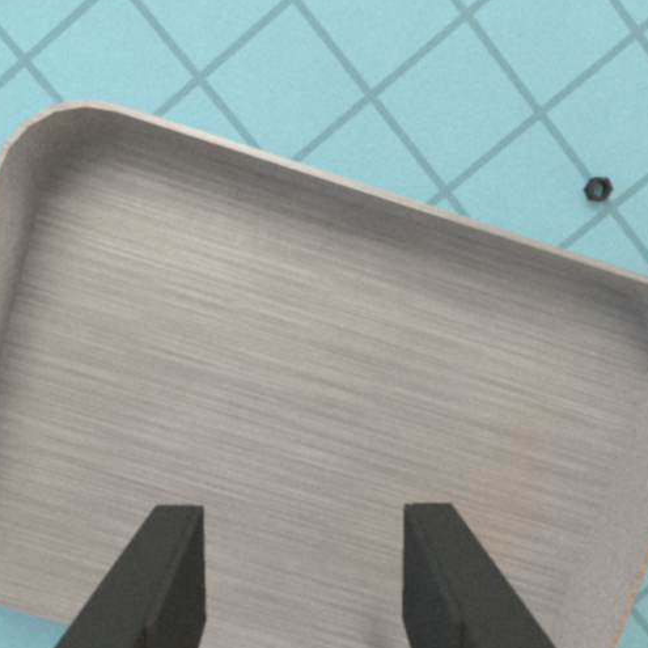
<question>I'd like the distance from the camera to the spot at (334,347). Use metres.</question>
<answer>Approximately 0.259 meters.</answer>
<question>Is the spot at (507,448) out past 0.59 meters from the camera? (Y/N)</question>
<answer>N.</answer>
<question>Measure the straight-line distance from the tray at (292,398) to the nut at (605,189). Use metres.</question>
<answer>Approximately 0.164 meters.</answer>
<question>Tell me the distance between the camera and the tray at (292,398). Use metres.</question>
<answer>Approximately 0.261 meters.</answer>
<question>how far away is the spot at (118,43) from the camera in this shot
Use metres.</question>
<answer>Approximately 0.246 meters.</answer>
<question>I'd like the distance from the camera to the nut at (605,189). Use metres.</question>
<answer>Approximately 0.257 meters.</answer>
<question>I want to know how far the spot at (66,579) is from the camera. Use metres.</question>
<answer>Approximately 0.250 meters.</answer>
